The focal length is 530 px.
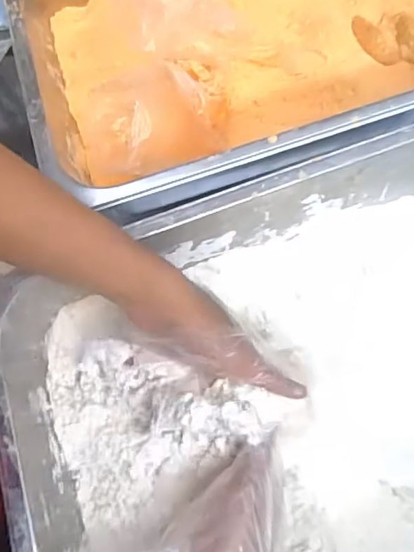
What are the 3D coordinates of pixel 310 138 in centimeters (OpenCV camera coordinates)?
(8.6, -11.7, 42.7)

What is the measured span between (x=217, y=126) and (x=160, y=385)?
0.256 m

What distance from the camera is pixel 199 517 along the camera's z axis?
401mm

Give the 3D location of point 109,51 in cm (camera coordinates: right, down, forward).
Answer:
(-11.0, -25.2, 54.6)

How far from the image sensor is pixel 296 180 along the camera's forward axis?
42.2cm

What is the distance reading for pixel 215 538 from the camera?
37.9cm

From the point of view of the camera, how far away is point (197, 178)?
1.413 feet

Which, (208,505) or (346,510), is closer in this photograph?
(208,505)

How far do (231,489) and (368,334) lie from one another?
21.8 centimetres

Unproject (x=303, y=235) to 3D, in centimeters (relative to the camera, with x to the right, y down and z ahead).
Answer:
(9.7, -4.7, 54.1)

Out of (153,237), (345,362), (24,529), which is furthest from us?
(345,362)

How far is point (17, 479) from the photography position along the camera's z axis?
1.274 ft

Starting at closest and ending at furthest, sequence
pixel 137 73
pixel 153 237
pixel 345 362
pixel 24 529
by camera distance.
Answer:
pixel 24 529, pixel 153 237, pixel 137 73, pixel 345 362

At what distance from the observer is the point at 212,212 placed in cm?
41.9

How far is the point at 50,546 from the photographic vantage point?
399 mm

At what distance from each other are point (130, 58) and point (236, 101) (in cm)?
12.8

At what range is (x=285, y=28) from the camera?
58.4 cm

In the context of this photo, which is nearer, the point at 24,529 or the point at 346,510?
the point at 24,529

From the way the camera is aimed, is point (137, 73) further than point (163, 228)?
Yes

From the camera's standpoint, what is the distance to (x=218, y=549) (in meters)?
0.372

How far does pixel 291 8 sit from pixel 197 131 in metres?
0.225

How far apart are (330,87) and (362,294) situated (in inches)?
9.11

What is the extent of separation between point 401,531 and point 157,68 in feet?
1.466
